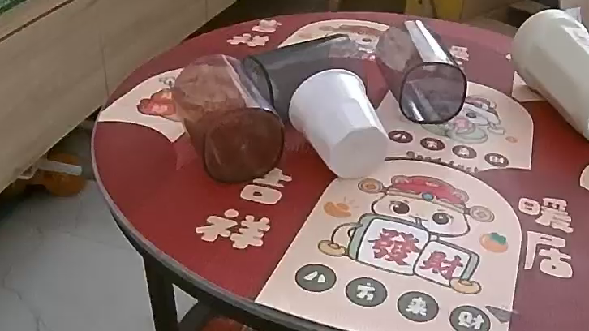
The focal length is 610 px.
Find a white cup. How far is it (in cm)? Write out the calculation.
Position in the image: (333, 112)
Edge pixels: (307, 79), (379, 163)
Size in pixels = sqrt((379 - 307)**2 + (163 - 79)**2) = 111 px
Physical size ~ 8.5 cm
Depth = focal length * physical size / size in pixels = 610 * 8.5 / 111 = 46.7 cm
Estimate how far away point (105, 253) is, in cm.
108.9
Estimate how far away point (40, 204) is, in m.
1.206
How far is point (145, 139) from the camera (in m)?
0.504
